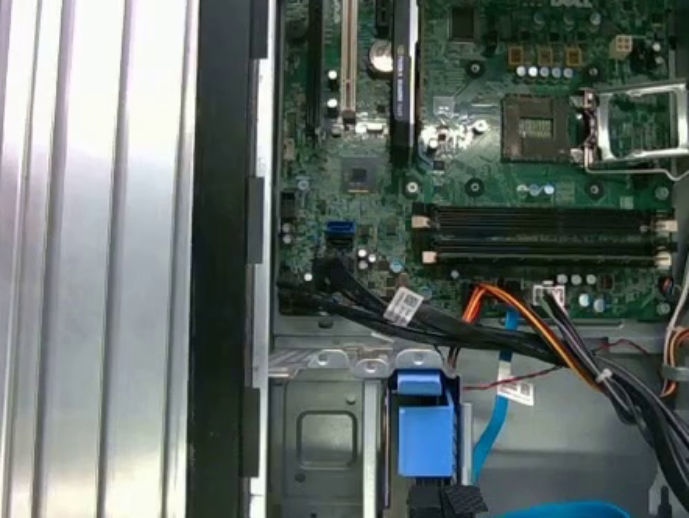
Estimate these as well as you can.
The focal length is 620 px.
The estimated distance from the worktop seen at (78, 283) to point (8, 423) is 9.8 cm.
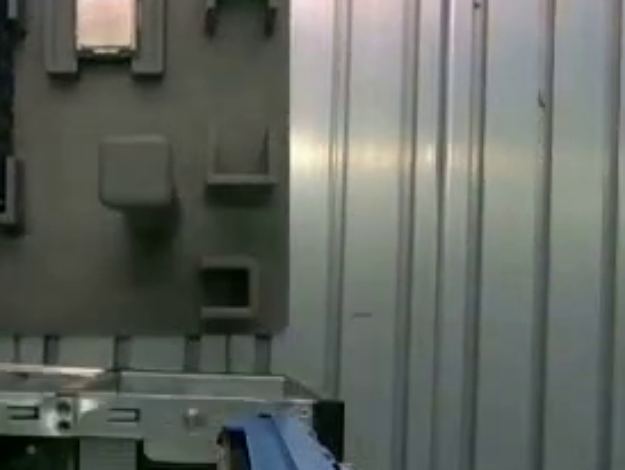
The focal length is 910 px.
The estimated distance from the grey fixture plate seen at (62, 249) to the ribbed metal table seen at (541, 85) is 29.4 cm.
